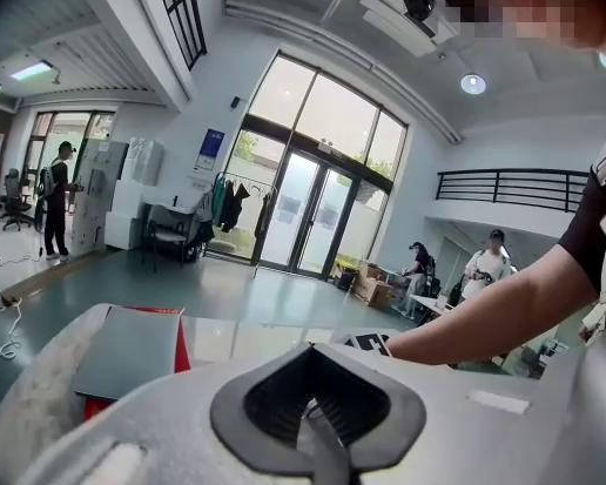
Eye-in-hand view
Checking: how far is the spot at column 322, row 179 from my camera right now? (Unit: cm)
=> 347.8
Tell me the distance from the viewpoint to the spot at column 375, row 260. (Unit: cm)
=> 385.3
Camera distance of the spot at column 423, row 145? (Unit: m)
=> 3.683
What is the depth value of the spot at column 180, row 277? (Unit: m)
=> 1.942
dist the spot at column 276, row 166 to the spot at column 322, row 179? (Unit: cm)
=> 93.8
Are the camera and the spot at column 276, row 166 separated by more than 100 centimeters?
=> Yes
